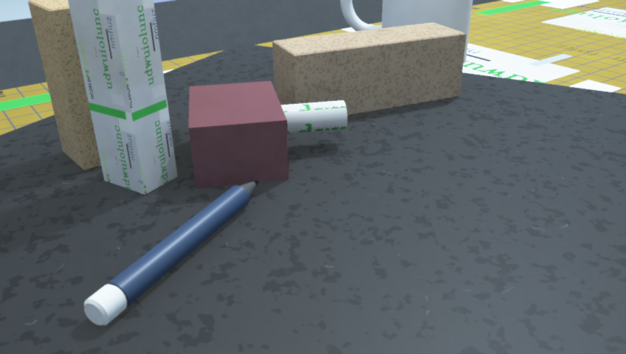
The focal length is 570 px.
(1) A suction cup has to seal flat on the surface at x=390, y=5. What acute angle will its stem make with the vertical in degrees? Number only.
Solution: 90
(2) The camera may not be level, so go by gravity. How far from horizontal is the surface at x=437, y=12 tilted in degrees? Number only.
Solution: 90
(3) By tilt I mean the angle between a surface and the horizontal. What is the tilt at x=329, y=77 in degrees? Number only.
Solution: 90
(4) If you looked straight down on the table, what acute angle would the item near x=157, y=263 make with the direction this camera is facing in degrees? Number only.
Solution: 26
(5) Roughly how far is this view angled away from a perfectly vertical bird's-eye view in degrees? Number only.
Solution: 63
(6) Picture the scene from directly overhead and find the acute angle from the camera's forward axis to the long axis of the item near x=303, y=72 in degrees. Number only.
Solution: 67
